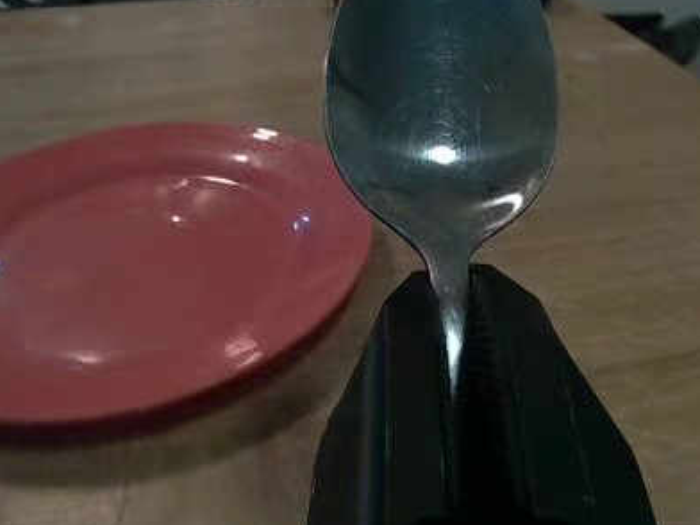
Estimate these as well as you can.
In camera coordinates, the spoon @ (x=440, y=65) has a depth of 0.120 m.
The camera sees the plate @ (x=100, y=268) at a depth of 0.319 m.
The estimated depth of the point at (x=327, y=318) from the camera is 0.284 m.
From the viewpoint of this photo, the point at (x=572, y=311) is 0.294 m away.
